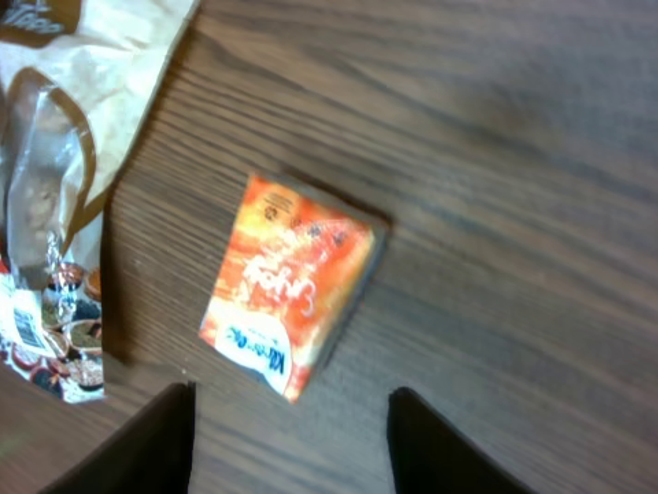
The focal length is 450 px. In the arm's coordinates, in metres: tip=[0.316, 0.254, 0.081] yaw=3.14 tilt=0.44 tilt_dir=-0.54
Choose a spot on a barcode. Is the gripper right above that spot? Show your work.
Barcode: at (26, 327)
Spot straight below the gripper: (380, 291)
Offset right in the image: about -0.158 m
Offset up in the image: about -0.026 m
Image right, in the arm's axes = (cos(yaw), sin(yaw)) = (cos(3.14), sin(3.14)) = (-1.000, 0.002)
Image up, in the arm's axes = (-sin(yaw), cos(yaw)) = (-0.002, -1.000)
Move = offset right * image right + offset up * image up = -0.158 * (-1.000, 0.002) + (-0.026) * (-0.002, -1.000) = (0.158, 0.026) m
Goal = tip + move = (0.316, 0.254) + (0.158, 0.026) = (0.474, 0.280) m
Length of the move = sqrt(0.158^2 + 0.026^2) = 0.160 m
Lined up (within 0.02 m)? 0.160 >= 0.02, so no
